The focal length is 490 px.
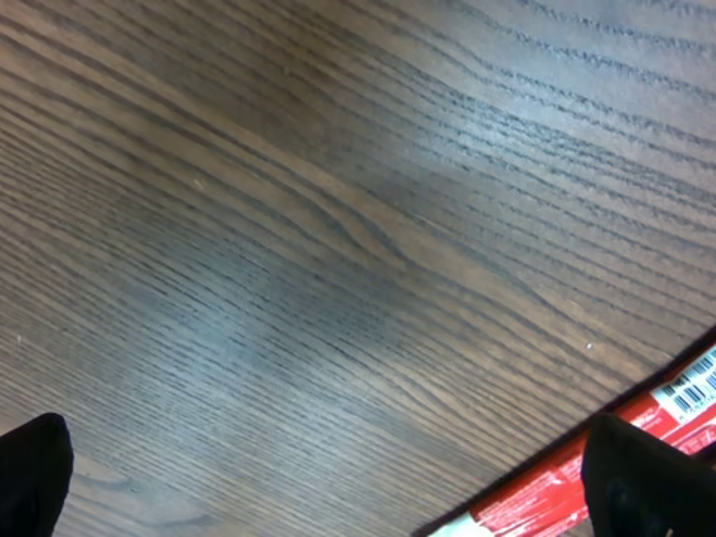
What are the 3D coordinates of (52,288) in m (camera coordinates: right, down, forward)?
(-0.116, 0.008, 0.175)

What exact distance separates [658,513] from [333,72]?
132mm

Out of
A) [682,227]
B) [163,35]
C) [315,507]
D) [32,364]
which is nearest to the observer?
[163,35]

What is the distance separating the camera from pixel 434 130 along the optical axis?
0.15 meters

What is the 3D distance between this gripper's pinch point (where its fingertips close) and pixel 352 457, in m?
0.11

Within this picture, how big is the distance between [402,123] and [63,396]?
0.568 feet

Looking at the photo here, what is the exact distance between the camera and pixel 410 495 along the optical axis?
0.21m

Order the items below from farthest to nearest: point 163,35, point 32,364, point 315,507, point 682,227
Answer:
point 315,507
point 32,364
point 682,227
point 163,35

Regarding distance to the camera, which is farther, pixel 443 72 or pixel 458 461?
pixel 458 461

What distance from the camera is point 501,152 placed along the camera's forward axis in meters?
0.16

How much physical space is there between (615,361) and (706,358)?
0.03m

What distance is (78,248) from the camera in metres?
0.17

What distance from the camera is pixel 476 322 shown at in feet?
0.58

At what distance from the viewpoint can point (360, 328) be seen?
179 millimetres

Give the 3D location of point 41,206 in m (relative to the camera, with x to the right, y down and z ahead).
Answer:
(-0.113, -0.022, 0.163)

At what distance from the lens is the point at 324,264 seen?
0.17m

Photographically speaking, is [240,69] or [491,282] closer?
[240,69]

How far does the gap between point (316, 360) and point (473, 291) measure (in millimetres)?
63

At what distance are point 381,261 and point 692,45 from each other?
11.0 centimetres

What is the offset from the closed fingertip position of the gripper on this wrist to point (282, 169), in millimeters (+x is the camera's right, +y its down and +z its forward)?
(-16, -67, 64)

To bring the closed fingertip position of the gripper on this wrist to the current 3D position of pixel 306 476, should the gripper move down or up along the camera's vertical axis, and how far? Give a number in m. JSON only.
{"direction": "down", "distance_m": 0.054}

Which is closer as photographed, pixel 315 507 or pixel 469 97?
pixel 469 97

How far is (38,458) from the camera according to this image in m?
0.08

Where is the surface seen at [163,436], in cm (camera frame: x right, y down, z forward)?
(-8.3, 7.1, 19.8)

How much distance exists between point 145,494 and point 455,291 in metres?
0.17

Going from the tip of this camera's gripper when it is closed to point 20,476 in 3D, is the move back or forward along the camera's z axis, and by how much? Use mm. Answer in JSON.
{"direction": "back", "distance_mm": 18}

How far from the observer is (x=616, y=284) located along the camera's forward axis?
6.76 inches
